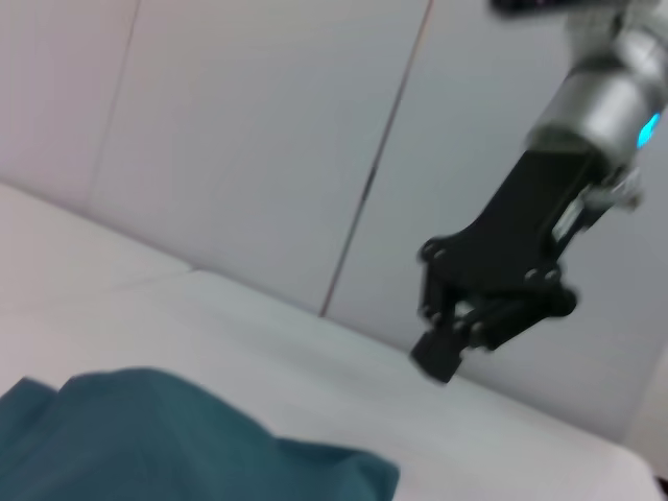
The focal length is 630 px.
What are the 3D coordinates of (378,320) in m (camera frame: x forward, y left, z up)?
(0.787, -0.064, -0.083)

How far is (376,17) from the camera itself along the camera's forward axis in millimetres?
753

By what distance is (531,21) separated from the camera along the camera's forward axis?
700 millimetres

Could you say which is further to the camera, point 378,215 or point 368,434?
point 378,215

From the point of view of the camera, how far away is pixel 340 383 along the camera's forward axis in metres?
0.618

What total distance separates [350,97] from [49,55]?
446 millimetres

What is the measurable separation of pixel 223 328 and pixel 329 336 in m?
0.139

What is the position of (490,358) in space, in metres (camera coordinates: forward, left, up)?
(0.749, -0.191, -0.123)

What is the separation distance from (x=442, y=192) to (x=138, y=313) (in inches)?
14.45

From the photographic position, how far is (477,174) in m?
0.734

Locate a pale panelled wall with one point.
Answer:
(262,137)

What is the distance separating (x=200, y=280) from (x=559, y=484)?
464 millimetres

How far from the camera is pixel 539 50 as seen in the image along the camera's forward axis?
700mm

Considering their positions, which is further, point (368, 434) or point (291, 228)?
point (291, 228)

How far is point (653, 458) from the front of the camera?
77.3 centimetres

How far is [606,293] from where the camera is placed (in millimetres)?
704

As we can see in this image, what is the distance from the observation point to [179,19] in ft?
2.737

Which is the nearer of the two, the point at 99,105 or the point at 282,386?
the point at 282,386
